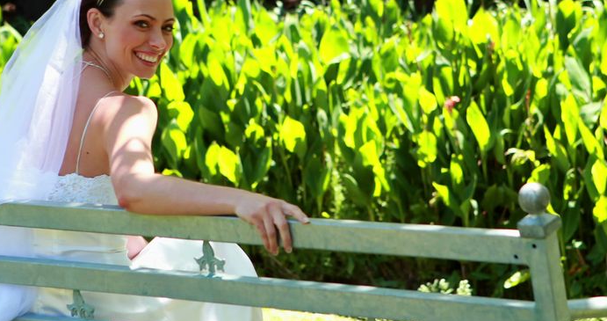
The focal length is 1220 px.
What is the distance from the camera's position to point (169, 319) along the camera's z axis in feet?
8.84

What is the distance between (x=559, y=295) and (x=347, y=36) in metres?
3.25

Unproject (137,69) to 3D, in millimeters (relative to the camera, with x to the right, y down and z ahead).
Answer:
(-382, -209, 2816)

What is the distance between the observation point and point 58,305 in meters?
2.71

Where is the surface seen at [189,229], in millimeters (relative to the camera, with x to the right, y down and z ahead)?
(-211, 127, 2268)

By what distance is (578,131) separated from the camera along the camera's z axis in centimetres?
439

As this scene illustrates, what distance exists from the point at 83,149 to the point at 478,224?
2.25m

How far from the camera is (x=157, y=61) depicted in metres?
2.82

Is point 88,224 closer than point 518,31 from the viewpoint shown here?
Yes

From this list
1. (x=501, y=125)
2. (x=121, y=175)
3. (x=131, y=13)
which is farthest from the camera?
(x=501, y=125)

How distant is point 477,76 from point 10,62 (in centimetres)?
214

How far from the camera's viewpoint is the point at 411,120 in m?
4.59

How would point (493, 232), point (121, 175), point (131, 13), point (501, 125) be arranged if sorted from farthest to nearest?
point (501, 125) > point (131, 13) > point (121, 175) > point (493, 232)

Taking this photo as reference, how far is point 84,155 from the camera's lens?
8.96 ft

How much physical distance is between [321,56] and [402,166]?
62cm

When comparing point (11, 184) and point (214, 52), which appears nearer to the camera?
point (11, 184)

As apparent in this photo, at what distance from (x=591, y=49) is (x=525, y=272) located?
881 mm

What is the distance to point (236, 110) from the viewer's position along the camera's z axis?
4.89m

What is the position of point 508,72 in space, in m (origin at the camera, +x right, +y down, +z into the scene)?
(0.76, -0.33, 4.52)

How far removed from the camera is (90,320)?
101 inches

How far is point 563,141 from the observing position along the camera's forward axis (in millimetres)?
4423

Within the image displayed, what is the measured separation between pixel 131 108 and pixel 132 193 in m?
0.34

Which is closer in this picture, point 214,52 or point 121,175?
point 121,175
